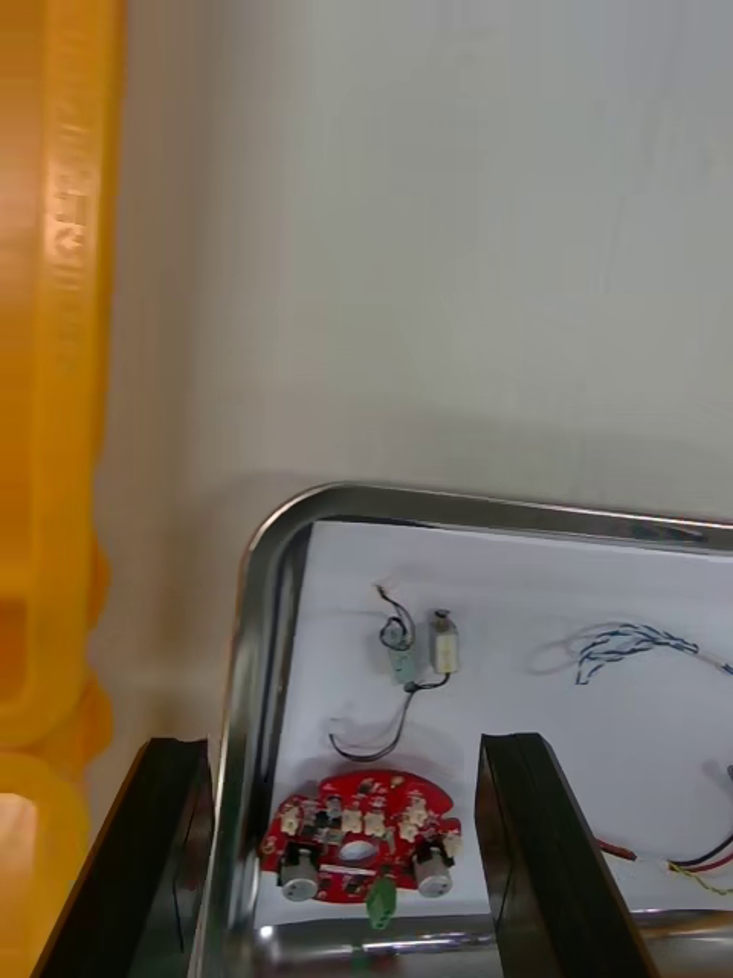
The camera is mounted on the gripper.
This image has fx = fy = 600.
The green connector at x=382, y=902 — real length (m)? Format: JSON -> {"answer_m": 0.024}
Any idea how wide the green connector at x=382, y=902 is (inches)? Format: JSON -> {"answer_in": 0.6}
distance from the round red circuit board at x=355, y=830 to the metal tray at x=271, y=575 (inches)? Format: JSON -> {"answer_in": 5.3}
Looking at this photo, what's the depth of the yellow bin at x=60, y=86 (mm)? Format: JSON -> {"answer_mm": 148}
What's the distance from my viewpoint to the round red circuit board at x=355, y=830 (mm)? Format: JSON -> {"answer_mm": 268}
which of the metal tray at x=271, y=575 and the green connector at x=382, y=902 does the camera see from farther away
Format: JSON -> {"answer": "green connector"}
